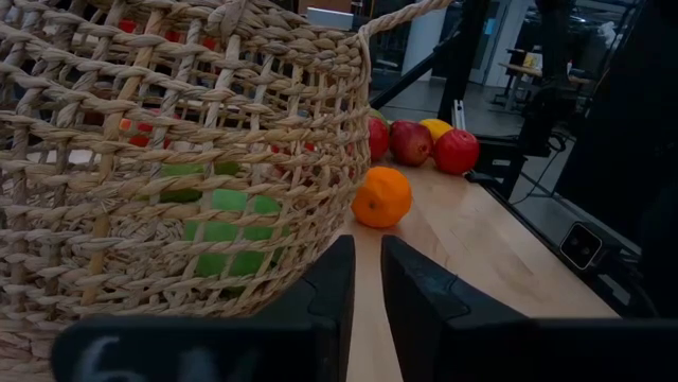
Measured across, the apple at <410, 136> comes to 7.5cm.
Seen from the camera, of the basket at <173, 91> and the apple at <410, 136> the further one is the apple.
